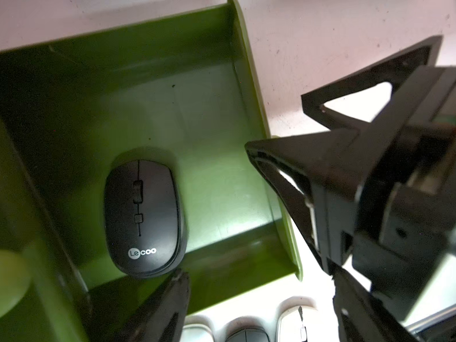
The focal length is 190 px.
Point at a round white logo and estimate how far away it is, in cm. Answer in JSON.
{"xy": [134, 253], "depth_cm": 16.3}
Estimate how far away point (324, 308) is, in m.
0.236
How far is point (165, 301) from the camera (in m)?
0.077
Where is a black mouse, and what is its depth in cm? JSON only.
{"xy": [146, 237], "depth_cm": 16.4}
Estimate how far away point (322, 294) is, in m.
0.232
